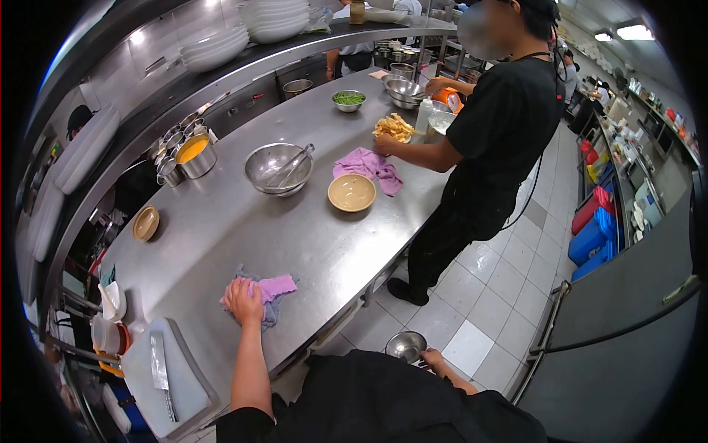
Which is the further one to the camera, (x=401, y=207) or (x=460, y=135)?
(x=401, y=207)

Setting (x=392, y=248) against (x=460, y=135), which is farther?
(x=392, y=248)

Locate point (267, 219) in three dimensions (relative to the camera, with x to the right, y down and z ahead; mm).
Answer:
(-315, -14, 708)

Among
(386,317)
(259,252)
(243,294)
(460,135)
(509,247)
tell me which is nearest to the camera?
(460,135)

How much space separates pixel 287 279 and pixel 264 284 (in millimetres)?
67

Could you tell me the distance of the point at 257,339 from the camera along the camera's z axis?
1.514ft

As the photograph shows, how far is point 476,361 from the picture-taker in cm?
122.2

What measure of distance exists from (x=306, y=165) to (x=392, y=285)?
99.7cm

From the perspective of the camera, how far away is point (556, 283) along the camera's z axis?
4.987 ft

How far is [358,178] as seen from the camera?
2.376 ft

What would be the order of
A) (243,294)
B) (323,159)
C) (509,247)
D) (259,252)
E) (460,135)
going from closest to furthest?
1. (460,135)
2. (243,294)
3. (259,252)
4. (323,159)
5. (509,247)

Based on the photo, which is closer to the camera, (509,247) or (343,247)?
(343,247)

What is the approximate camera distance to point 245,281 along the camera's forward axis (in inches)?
21.89

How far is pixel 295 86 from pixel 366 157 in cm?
166.8

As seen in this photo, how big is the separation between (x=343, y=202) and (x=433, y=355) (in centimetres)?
59.0

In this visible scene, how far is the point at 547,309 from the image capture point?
4.618 ft

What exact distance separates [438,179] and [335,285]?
526 millimetres

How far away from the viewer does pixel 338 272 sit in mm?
624

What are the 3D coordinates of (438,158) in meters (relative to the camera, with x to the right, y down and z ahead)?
(0.193, -0.168, 0.540)

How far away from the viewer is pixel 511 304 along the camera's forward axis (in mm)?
1455

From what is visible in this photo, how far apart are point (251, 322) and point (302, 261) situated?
0.758 feet

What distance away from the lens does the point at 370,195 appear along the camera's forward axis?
0.703 m

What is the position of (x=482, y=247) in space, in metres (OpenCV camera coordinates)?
(1.016, 0.193, 1.725)
